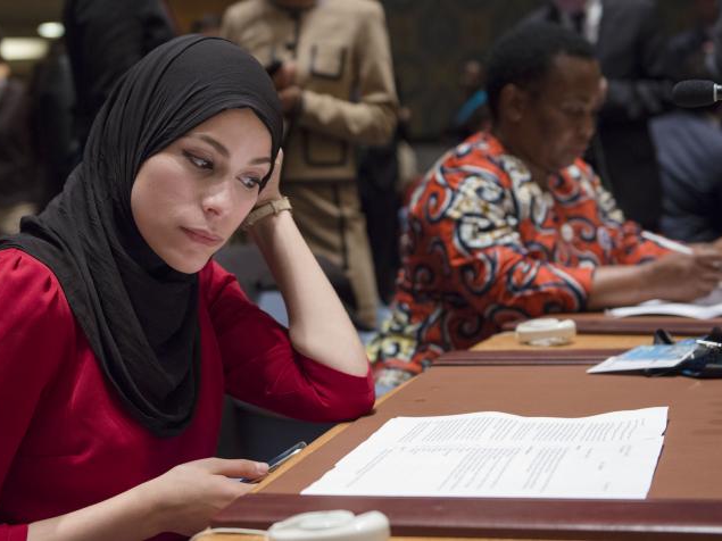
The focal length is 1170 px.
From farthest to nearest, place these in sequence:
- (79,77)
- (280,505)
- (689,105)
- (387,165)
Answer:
(387,165) → (79,77) → (689,105) → (280,505)

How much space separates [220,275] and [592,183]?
148cm

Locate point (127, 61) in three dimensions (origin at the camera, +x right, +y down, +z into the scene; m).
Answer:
(-0.58, -0.52, 2.89)

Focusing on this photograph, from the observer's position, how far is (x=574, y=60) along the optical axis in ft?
8.07

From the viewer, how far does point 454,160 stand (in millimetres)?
2384

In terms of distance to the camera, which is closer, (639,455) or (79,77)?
(639,455)

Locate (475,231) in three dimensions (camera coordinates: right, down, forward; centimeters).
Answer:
(22, -8, 226)

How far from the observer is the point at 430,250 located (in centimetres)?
231

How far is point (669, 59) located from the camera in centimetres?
466

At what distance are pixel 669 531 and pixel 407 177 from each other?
270 inches

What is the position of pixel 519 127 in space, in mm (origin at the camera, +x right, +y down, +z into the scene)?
(332, -300, 2477)

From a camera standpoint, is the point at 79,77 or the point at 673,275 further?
the point at 79,77

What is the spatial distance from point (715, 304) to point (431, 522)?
1480mm

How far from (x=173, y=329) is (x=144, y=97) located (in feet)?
0.90

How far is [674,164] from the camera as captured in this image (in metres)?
4.80

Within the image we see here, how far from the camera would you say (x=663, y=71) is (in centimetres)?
422

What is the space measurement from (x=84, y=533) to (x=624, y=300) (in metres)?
1.38

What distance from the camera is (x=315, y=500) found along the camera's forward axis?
988mm

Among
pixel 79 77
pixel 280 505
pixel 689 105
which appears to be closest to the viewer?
pixel 280 505

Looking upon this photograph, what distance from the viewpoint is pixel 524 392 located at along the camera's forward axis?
4.80ft

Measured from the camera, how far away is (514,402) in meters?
1.40

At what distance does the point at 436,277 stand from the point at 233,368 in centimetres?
85
